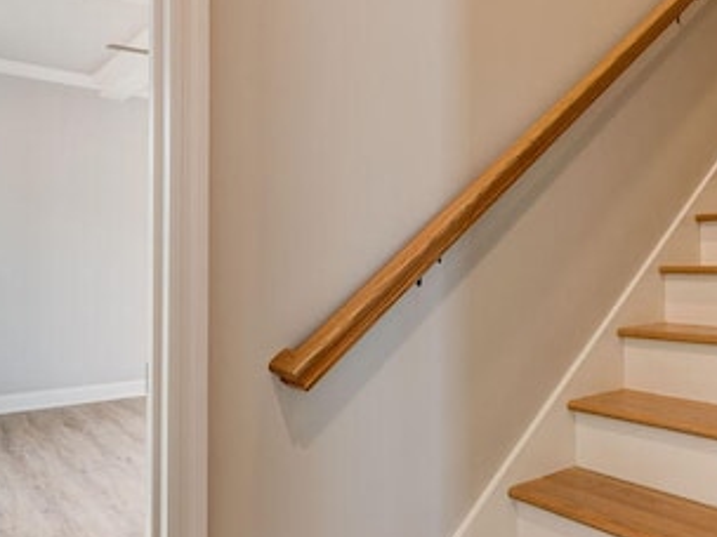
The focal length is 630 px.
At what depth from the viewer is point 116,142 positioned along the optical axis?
530 centimetres

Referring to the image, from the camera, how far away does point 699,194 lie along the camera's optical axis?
1990 millimetres

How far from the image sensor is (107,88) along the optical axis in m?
5.13

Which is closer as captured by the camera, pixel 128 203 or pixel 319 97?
pixel 319 97

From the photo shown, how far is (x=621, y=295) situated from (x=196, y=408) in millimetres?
1229

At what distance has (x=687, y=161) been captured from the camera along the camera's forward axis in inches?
77.3

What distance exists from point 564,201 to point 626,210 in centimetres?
29

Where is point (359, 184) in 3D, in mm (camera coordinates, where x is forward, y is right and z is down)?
(1199, 3, -155)

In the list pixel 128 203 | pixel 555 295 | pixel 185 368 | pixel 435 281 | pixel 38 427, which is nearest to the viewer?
pixel 185 368

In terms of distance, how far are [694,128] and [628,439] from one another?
110 cm

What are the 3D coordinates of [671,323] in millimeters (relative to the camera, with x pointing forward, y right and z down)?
(1811, 909, 166)

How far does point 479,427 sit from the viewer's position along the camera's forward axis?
1.37m

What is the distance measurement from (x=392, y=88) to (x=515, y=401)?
75 cm

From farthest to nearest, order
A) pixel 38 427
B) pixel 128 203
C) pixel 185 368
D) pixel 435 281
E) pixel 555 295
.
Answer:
pixel 128 203 → pixel 38 427 → pixel 555 295 → pixel 435 281 → pixel 185 368

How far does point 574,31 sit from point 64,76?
4520 mm

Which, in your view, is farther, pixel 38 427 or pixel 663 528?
pixel 38 427

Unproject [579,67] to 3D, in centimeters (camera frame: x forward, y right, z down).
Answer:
(161, 56, -50)

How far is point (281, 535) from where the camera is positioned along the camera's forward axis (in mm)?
1103

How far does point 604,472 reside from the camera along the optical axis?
1466 millimetres

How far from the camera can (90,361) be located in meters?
5.17

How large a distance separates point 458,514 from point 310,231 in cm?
69

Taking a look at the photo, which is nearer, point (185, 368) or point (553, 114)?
point (185, 368)

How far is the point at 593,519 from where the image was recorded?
1222 mm
